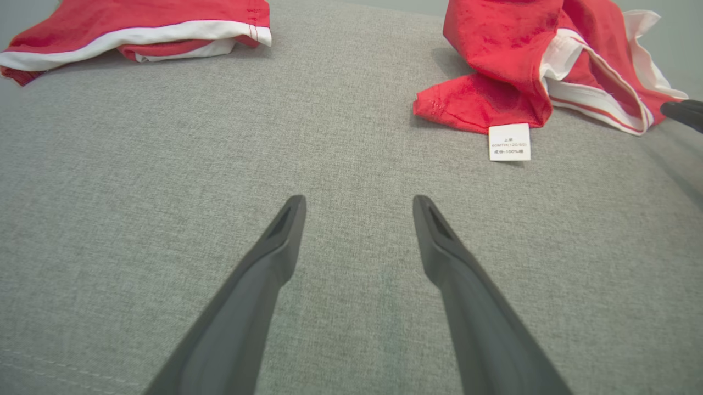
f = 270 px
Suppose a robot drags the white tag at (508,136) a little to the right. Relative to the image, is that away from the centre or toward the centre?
Away from the centre
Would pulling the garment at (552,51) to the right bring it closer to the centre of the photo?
No
